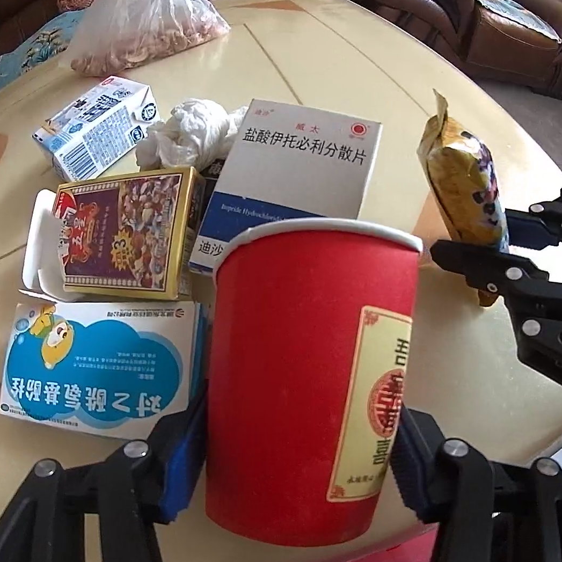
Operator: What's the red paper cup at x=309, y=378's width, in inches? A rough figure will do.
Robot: 2
